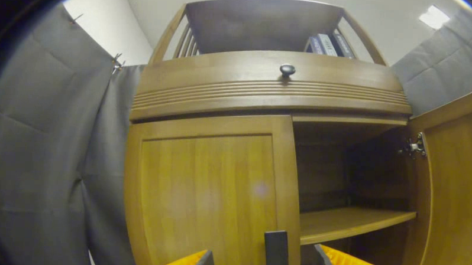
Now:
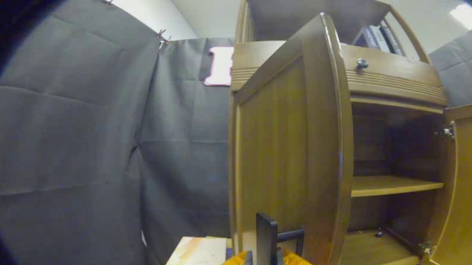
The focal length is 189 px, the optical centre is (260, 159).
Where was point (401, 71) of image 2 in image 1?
[348, 77]
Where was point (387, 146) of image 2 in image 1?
[344, 172]
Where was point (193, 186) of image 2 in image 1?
hidden
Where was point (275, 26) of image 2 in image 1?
[217, 44]
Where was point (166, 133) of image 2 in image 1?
[109, 165]
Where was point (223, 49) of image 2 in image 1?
hidden
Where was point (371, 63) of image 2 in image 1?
[305, 70]
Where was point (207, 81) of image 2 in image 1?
hidden
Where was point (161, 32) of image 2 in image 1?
[116, 56]
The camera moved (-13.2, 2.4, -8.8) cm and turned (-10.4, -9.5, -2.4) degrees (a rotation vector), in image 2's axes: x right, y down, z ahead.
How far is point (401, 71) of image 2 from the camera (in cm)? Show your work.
In image 1: (348, 77)
Lens distortion: too large to triangulate
Depth by eye ≈ 35.1 cm
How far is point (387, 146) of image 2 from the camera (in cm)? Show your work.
In image 1: (344, 172)
Lens distortion: too large to triangulate
Depth by eye ≈ 68.2 cm
